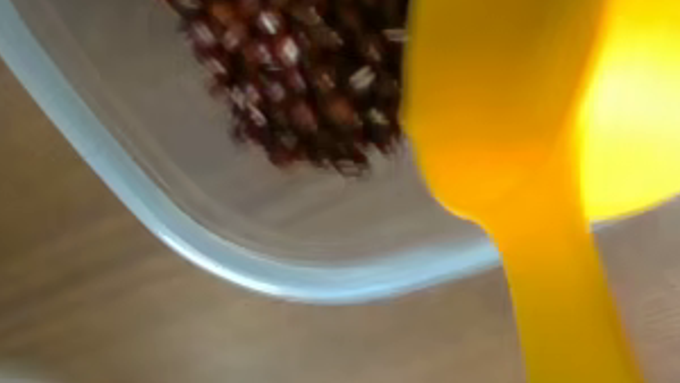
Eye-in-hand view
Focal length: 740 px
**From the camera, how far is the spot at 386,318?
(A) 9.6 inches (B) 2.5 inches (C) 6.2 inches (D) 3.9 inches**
A

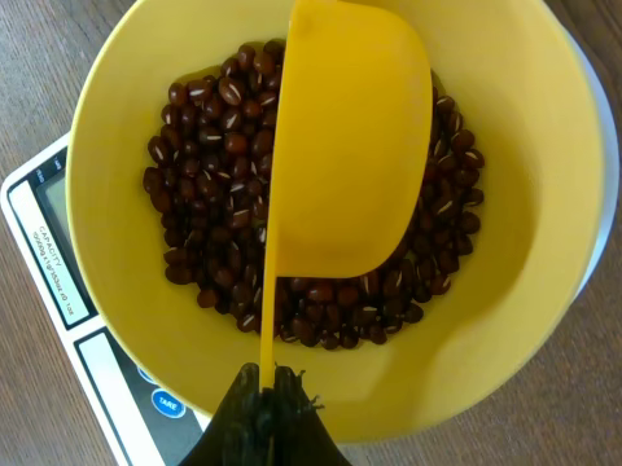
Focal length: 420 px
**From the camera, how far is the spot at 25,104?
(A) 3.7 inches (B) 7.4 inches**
B

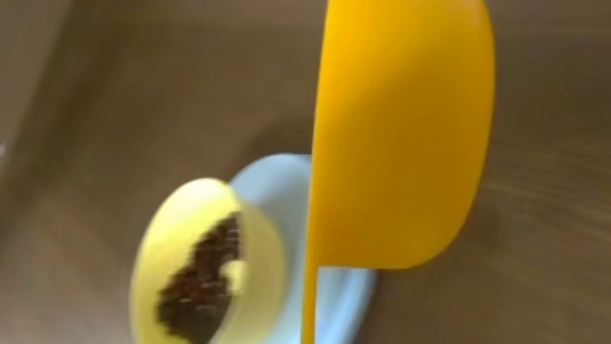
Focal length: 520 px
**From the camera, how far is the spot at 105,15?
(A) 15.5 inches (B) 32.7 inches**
B

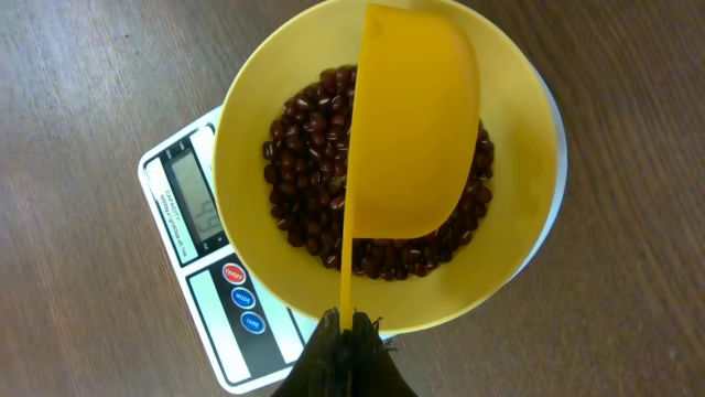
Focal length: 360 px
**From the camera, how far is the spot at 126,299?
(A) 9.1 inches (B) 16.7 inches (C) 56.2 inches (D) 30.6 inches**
A

